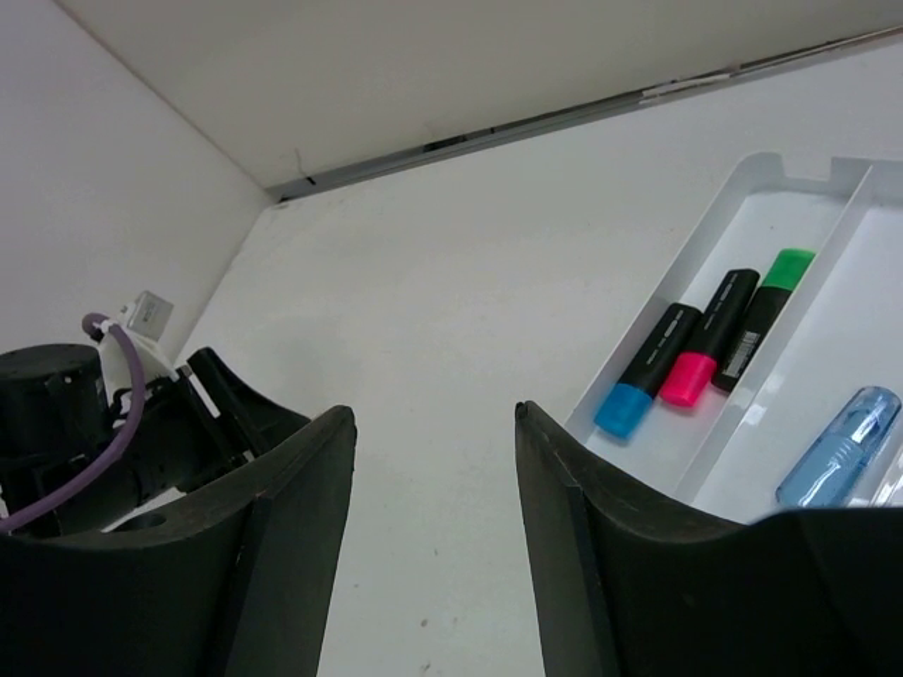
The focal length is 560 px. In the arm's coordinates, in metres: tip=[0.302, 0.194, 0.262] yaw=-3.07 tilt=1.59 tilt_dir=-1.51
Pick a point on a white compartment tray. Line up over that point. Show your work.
White compartment tray: at (720, 457)
Going straight down, the gripper lands at: (672, 622)
Error right in the image ≈ 0.050 m
Error up in the image ≈ 0.083 m
Image right, in the arm's axes = (cos(yaw), sin(yaw)) = (cos(-3.07), sin(-3.07)) = (-0.997, -0.072)
Image up, in the arm's axes = (-sin(yaw), cos(yaw)) = (0.072, -0.997)
Move = error right × image right + error up × image up = 0.050 × (-0.997, -0.072) + 0.083 × (0.072, -0.997) = (-0.044, -0.086) m
New position = tip + move = (0.302, 0.194) + (-0.044, -0.086) = (0.258, 0.108) m
Distance to move = √((-0.044)² + (-0.086)²) = 0.097 m
Lined up to begin with (within 0.02 m)? 0.097 ≥ 0.02, so no
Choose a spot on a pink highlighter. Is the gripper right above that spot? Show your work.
Pink highlighter: at (694, 367)
Going straight down, the gripper lands at: (672, 622)
Error right in the image ≈ 0.055 m
Error up in the image ≈ 0.135 m
Image right, in the arm's axes = (cos(yaw), sin(yaw)) = (cos(-3.07), sin(-3.07)) = (-0.997, -0.072)
Image up, in the arm's axes = (-sin(yaw), cos(yaw)) = (0.072, -0.997)
Move = error right × image right + error up × image up = 0.055 × (-0.997, -0.072) + 0.135 × (0.072, -0.997) = (-0.045, -0.139) m
New position = tip + move = (0.302, 0.194) + (-0.045, -0.139) = (0.257, 0.055) m
Distance to move = √((-0.045)² + (-0.139)²) = 0.146 m
Lined up (within 0.02 m)? 0.146 ≥ 0.02, so no
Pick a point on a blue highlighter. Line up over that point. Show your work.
Blue highlighter: at (641, 381)
Going straight down, the gripper lands at: (672, 622)
Error right in the image ≈ 0.021 m (measured parallel to the ground, though from here the point appears left of the landing spot)
Error up in the image ≈ 0.140 m
Image right, in the arm's axes = (cos(yaw), sin(yaw)) = (cos(-3.07), sin(-3.07)) = (-0.997, -0.072)
Image up, in the arm's axes = (-sin(yaw), cos(yaw)) = (0.072, -0.997)
Move = error right × image right + error up × image up = 0.021 × (-0.997, -0.072) + 0.140 × (0.072, -0.997) = (-0.011, -0.141) m
New position = tip + move = (0.302, 0.194) + (-0.011, -0.141) = (0.291, 0.053) m
Distance to move = √((-0.011)² + (-0.141)²) = 0.141 m
Lined up to begin with (within 0.02 m)? 0.141 ≥ 0.02, so no
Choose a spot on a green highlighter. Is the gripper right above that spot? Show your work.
Green highlighter: at (788, 268)
Going straight down, the gripper lands at: (672, 622)
Error right in the image ≈ 0.129 m
Error up in the image ≈ 0.185 m
Image right, in the arm's axes = (cos(yaw), sin(yaw)) = (cos(-3.07), sin(-3.07)) = (-0.997, -0.072)
Image up, in the arm's axes = (-sin(yaw), cos(yaw)) = (0.072, -0.997)
Move = error right × image right + error up × image up = 0.129 × (-0.997, -0.072) + 0.185 × (0.072, -0.997) = (-0.115, -0.194) m
New position = tip + move = (0.302, 0.194) + (-0.115, -0.194) = (0.187, 0.000) m
Distance to move = √((-0.115)² + (-0.194)²) = 0.226 m
Lined up (within 0.02 m)? 0.226 ≥ 0.02, so no
